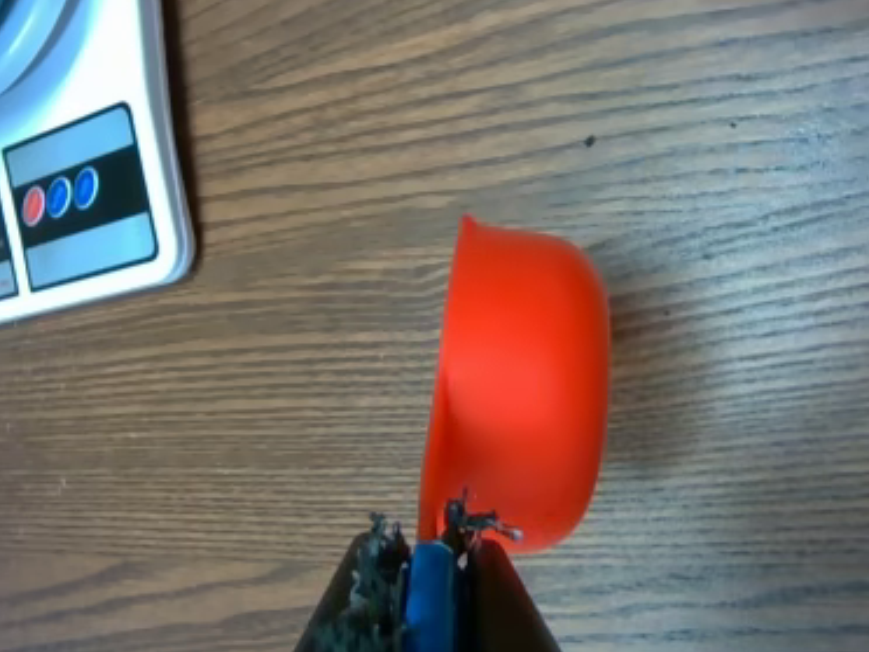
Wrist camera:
(1) Which lies at a shorter distance from the camera: the orange scoop near (517, 428) or the scale near (40, 223)? Reply in plain English.
Solution: The orange scoop, I think.
(2) Work out how long the orange scoop near (517, 428) is. Use inches. Reply in plain English.
Solution: 2.0 inches or so.
(3) Measure the orange scoop near (517, 428) to the scale near (40, 223), straight line. Use inches. Reply in plain English.
Solution: Approximately 9.2 inches.
